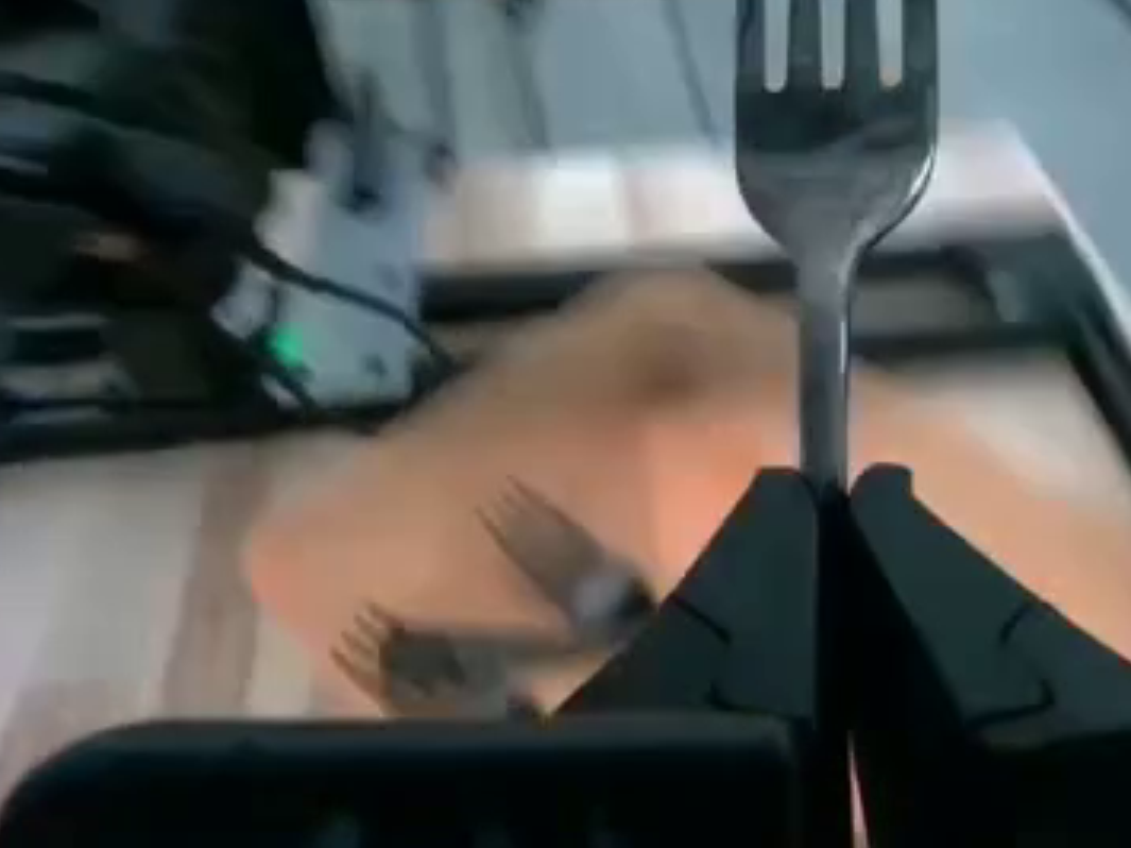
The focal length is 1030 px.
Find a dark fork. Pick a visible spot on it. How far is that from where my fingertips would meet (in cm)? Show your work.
Where the fingertips would meet: pixel (818, 515), depth ≈ 10.9 cm
Dark fork: pixel (833, 141), depth ≈ 11.8 cm
Ahead = object depth - fingertip depth = 11.8 - 10.9 = 0.9 cm
Right of the fingertips ≈ 0.3 cm
Down from the fingertips ≈ -4.1 cm
Distance = sqrt(ahead^2 + right^2 + down^2) = sqrt(0.9^2 + 0.3^2 + (-4.1)^2) = 4.2 cm
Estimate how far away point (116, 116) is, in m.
0.236
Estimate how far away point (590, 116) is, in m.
2.021
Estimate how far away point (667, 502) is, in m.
0.397
